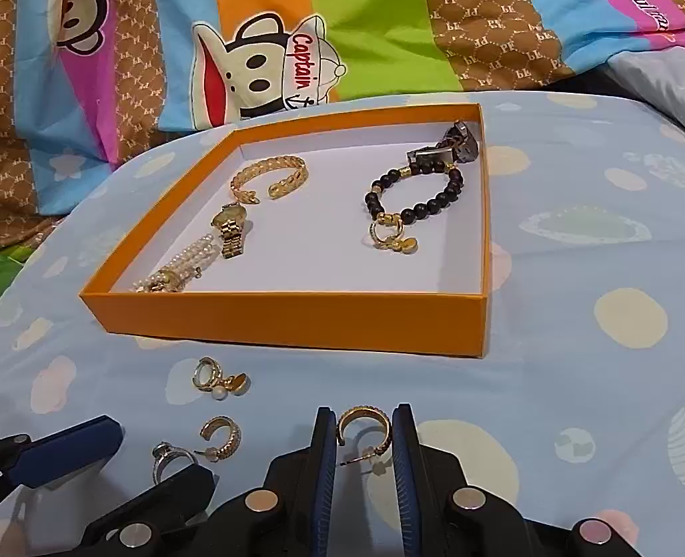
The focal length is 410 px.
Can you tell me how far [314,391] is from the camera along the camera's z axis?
15.6 centimetres

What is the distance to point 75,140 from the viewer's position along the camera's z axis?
0.56 metres

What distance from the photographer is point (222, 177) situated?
324 mm

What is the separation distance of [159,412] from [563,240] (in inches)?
8.32

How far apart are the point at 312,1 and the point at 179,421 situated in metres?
0.53

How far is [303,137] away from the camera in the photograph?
32.6cm

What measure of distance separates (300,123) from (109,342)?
0.22 meters

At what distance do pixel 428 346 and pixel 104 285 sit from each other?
0.602ft

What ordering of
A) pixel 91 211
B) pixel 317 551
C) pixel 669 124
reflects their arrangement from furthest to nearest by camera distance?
1. pixel 91 211
2. pixel 669 124
3. pixel 317 551

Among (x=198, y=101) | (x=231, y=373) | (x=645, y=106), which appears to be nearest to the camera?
(x=231, y=373)

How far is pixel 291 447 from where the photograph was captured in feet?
0.46

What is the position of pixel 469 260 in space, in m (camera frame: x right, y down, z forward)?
(0.060, -0.009, 0.190)

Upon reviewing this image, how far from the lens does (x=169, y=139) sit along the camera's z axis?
546 mm

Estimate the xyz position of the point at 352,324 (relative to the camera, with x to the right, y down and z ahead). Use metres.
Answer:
(0.004, 0.017, 0.153)

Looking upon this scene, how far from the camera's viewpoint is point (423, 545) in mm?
63

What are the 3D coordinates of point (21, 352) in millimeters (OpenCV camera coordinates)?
(-238, 47, 233)

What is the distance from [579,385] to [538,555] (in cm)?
8.7

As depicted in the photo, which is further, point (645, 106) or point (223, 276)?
point (645, 106)

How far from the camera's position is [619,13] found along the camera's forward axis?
0.38 meters

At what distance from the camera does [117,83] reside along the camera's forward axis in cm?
56.4

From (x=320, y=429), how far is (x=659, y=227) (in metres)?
0.21

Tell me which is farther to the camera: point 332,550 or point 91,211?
point 91,211

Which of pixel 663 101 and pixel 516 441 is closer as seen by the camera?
pixel 516 441
